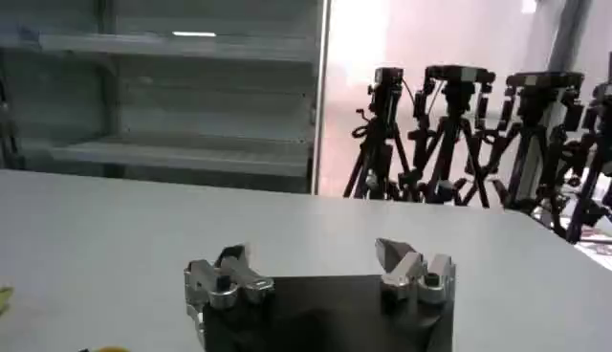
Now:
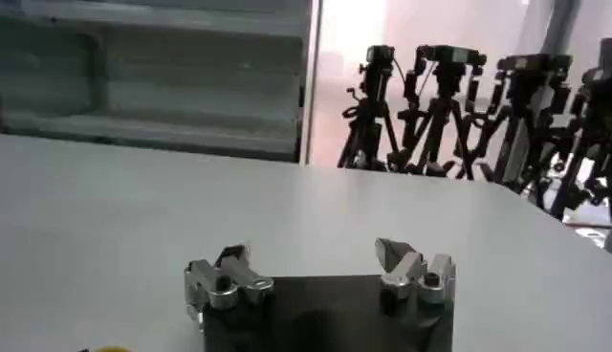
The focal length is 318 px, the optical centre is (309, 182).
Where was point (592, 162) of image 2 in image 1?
[609, 178]
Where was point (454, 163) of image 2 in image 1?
[466, 180]
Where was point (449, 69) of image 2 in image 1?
[458, 87]
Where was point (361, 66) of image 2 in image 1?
[370, 87]
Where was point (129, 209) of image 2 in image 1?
[149, 253]
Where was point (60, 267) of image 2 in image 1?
[85, 326]
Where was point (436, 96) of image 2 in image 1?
[446, 114]
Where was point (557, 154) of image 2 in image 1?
[571, 169]
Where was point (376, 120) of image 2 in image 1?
[386, 141]
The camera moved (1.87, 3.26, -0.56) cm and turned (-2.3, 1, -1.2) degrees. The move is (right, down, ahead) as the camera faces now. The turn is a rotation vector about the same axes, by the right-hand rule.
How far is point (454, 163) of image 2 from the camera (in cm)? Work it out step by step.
In image 1: (466, 180)
Lens distortion: small
Without the rotation = (466, 180) rotated by (2.3, -1, 1.2) degrees = (459, 171)
Shift in y = 171 − 163 = 8 px, too small to triangulate
Depth ≈ 129.9 cm
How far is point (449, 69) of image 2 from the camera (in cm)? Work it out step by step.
In image 1: (458, 87)
Lens distortion: small
Without the rotation = (458, 87) rotated by (2.3, -1, 1.2) degrees = (455, 77)
Shift in y = 77 − 69 = 8 px, too small to triangulate
Depth ≈ 110.1 cm
